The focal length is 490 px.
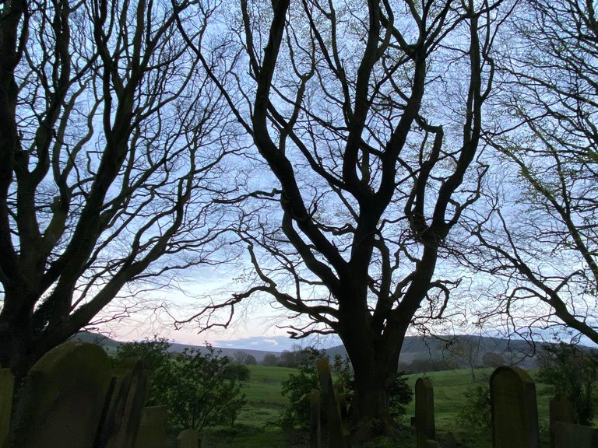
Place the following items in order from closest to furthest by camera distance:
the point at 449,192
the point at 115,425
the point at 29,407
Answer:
1. the point at 29,407
2. the point at 115,425
3. the point at 449,192

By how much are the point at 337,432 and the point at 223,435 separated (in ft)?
23.9

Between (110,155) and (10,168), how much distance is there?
1.81 metres

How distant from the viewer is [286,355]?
85.9 ft

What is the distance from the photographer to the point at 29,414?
13.9 ft

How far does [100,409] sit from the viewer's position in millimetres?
4878

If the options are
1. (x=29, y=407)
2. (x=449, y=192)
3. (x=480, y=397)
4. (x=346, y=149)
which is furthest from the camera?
(x=480, y=397)

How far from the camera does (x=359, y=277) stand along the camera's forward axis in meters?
9.37

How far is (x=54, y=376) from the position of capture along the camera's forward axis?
174 inches

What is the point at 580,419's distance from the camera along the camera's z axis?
11.2 meters

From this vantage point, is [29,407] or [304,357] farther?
[304,357]

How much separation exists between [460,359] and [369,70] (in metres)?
7.36

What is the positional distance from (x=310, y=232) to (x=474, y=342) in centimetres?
579

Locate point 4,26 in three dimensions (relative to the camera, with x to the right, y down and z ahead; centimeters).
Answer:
(-496, -337, 897)

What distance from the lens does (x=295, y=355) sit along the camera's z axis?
16515 millimetres

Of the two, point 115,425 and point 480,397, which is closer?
point 115,425

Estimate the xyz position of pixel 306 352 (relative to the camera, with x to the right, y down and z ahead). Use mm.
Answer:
(254, 3505, 13411)

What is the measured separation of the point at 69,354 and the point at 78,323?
7176 mm

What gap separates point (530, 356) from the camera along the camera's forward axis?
969 centimetres

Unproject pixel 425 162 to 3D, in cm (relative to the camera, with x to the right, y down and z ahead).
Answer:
(267, -127, 1006)

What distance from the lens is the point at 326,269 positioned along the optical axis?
10000 mm

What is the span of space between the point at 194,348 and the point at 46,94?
646 cm

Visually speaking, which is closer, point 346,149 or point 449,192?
point 346,149
